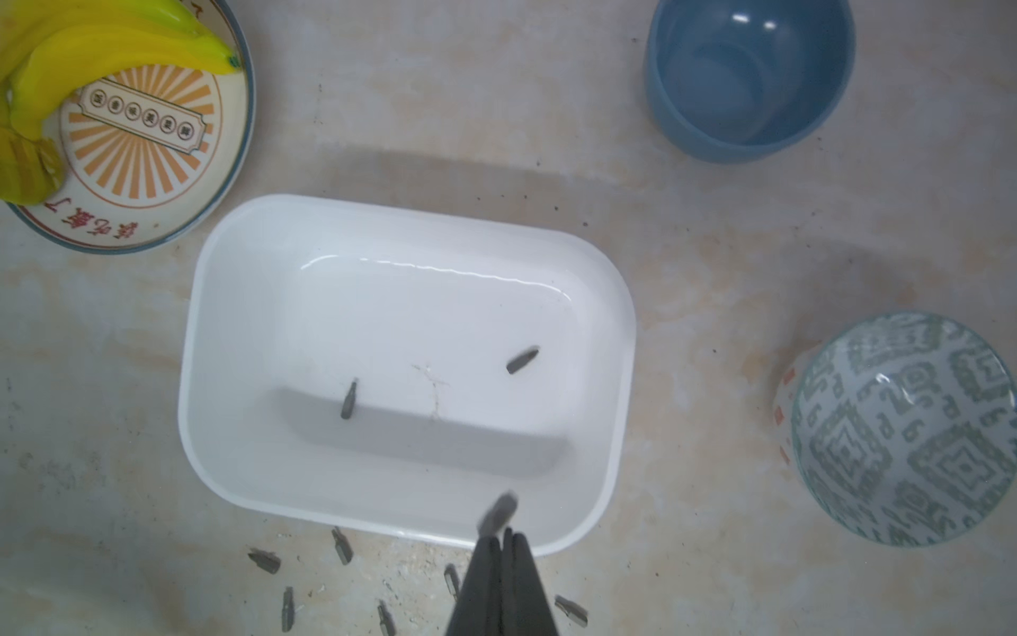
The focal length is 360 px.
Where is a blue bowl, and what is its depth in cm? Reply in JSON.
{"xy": [748, 76], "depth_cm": 24.3}
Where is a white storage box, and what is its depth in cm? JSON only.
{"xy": [232, 329], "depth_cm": 21.1}
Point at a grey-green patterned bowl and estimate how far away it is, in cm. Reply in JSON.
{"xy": [903, 430], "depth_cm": 22.5}
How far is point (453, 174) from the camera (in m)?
0.256
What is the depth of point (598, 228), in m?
0.252
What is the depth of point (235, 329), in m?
0.214
